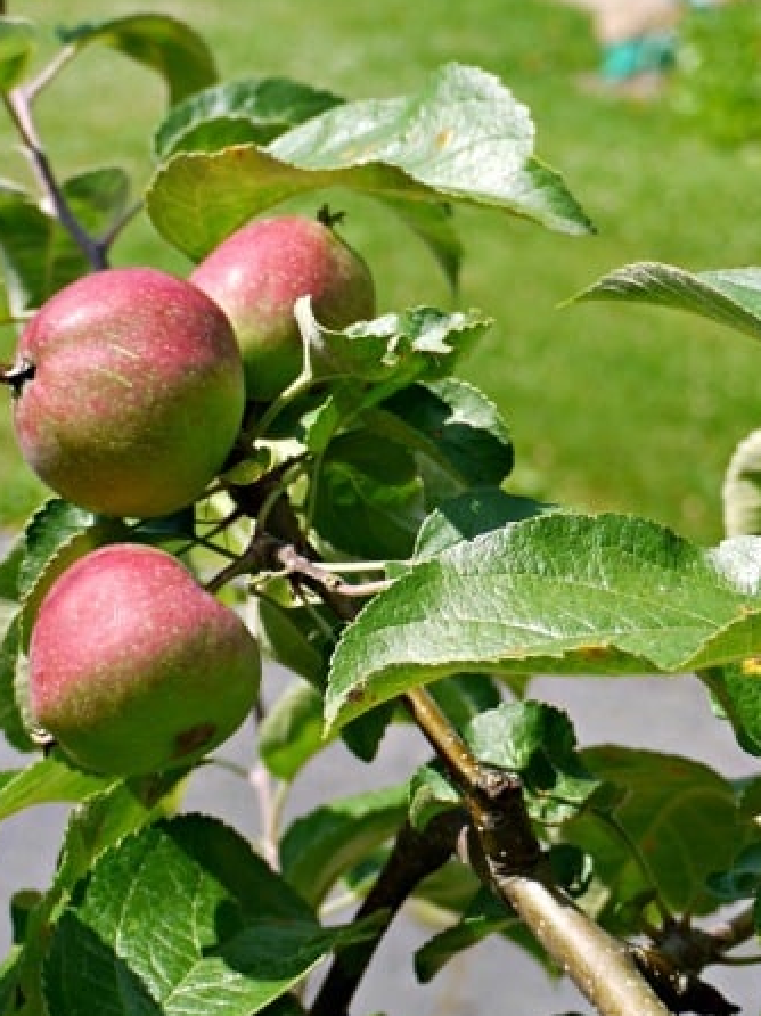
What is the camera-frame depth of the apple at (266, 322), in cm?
57.7
